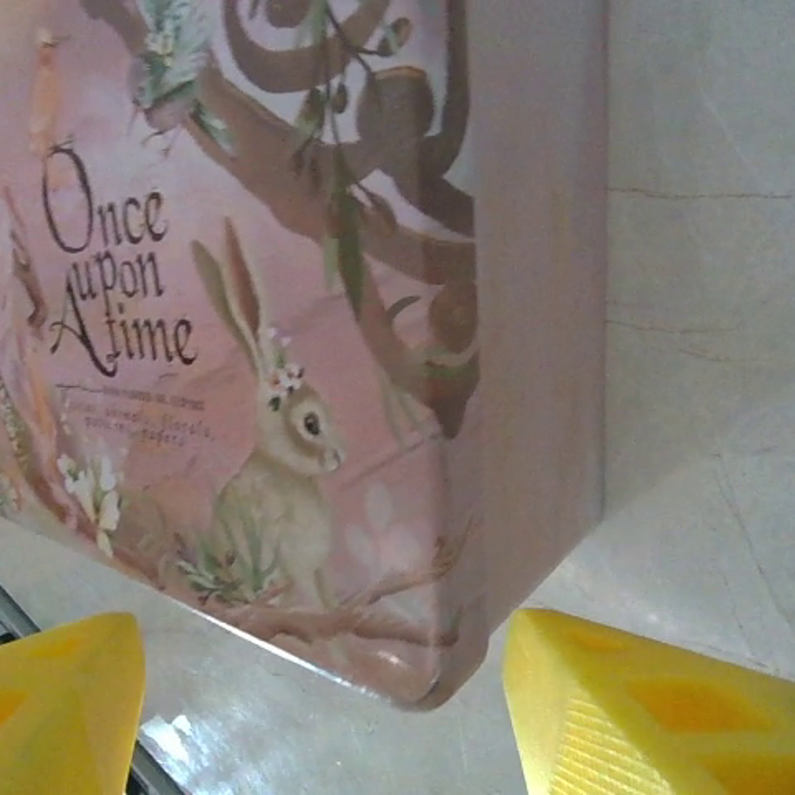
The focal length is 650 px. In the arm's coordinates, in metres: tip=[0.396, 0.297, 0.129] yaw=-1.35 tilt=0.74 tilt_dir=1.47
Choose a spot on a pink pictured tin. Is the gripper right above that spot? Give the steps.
Pink pictured tin: pixel (254, 264)
Where the gripper would land: (433, 564)
Gap right in the picture ≈ -0.040 m
Gap up in the picture ≈ 0.052 m
Picture right, in the arm's axes = (cos(yaw), sin(yaw)) = (cos(-1.35), sin(-1.35)) = (0.219, -0.976)
Picture up, in the arm's axes = (-sin(yaw), cos(yaw)) = (0.976, 0.219)
Move = gap right × picture right + gap up × picture up = -0.040 × (0.219, -0.976) + 0.052 × (0.976, 0.219) = (0.042, 0.050) m
New position = tip + move = (0.396, 0.297) + (0.042, 0.050) = (0.438, 0.347) m
Length of the move = √(0.042² + 0.050²) = 0.065 m
Lined up (within 0.02 m)? 0.065 ≥ 0.02, so no
